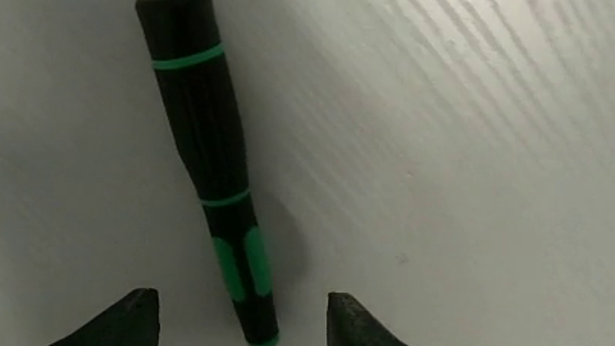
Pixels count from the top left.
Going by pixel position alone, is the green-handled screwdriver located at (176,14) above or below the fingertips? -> above
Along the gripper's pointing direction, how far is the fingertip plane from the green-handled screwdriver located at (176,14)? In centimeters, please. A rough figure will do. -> 3
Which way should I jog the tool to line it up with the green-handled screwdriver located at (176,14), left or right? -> left
